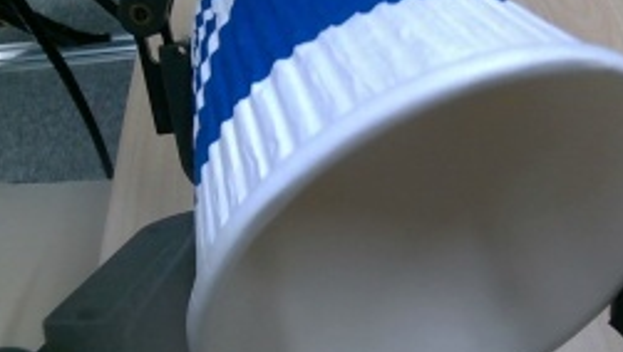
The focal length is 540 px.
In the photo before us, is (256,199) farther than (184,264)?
No

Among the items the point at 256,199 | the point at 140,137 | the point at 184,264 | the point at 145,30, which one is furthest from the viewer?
the point at 140,137

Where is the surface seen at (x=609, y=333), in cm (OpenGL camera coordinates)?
(10.9, -5.8, -18.4)

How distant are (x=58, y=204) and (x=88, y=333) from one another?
11.97 inches

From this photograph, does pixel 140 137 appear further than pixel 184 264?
Yes

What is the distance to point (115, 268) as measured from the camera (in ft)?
0.26

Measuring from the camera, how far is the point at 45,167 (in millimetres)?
1124

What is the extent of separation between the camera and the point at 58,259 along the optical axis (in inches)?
12.47

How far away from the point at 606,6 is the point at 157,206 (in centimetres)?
27.2

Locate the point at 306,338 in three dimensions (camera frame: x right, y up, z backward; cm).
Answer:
(-0.1, -2.8, -9.2)

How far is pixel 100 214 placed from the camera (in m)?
0.34

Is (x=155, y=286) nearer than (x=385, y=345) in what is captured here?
Yes

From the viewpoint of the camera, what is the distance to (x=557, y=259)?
89 millimetres

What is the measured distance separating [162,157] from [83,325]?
194mm

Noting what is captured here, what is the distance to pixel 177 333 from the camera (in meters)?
0.08

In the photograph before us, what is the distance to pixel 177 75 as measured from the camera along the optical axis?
136 mm

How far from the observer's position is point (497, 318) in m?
0.09

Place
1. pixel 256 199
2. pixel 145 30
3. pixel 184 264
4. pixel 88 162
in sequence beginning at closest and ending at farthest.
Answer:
pixel 256 199
pixel 184 264
pixel 145 30
pixel 88 162

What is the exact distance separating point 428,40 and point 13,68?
1.44 meters

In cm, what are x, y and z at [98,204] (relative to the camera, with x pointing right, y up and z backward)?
(-12.9, -1.8, -34.3)

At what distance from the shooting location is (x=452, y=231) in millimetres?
98
